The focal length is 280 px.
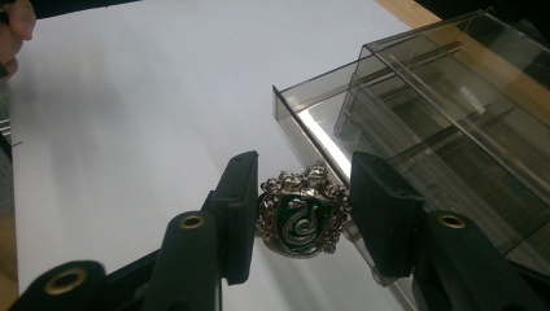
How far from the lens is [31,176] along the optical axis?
0.24 metres

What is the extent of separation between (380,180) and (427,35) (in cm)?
19.8

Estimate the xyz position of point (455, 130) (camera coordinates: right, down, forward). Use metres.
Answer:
(0.112, -0.015, 0.173)

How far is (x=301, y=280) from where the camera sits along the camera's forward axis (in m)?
0.21

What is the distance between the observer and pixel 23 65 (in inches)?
12.58

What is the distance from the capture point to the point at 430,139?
180mm

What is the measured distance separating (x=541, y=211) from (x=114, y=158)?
314 mm

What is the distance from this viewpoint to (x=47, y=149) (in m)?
0.26

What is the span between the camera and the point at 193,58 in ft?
1.13

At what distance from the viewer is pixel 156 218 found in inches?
9.03

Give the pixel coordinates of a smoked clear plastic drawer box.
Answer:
(454,83)

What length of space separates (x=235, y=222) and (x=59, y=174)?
257 millimetres

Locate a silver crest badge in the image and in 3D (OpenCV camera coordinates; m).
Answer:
(300, 217), at (0.008, 0.018, 0.084)

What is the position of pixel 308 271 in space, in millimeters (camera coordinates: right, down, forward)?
(25, 89, 214)

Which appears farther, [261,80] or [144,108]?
[261,80]

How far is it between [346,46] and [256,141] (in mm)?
203

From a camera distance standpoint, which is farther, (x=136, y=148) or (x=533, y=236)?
(x=136, y=148)

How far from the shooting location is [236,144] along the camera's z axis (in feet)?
0.91

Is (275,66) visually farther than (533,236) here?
Yes
